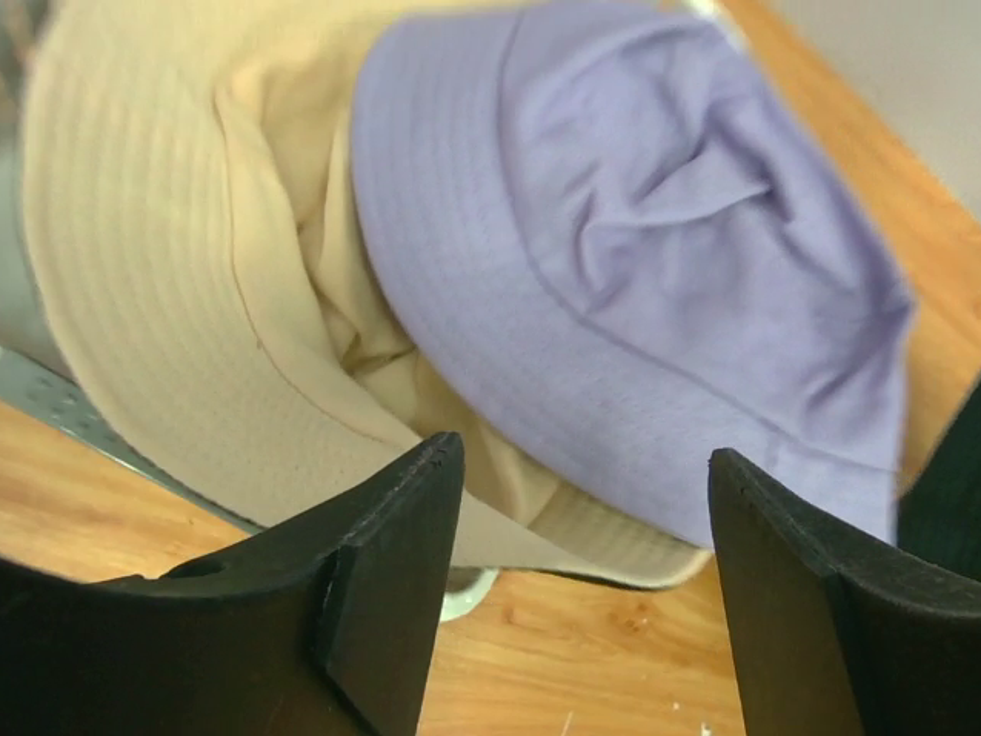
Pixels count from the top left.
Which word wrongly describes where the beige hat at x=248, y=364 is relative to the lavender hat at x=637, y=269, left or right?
right
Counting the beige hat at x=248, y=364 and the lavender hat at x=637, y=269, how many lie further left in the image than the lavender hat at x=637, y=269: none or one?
one
